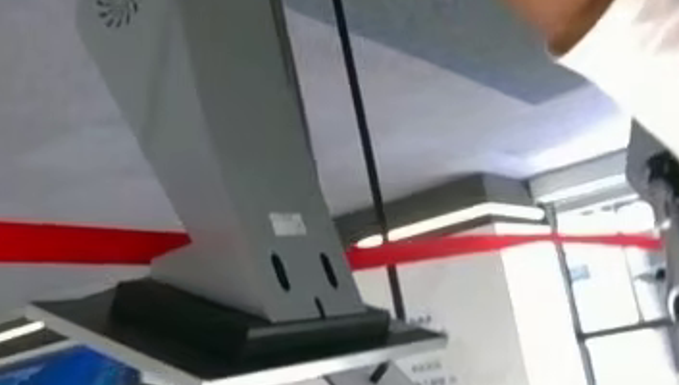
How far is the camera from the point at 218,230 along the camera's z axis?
3.354 feet

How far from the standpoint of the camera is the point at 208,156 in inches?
40.57

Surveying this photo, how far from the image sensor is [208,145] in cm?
103.0

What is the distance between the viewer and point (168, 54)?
1.08 meters
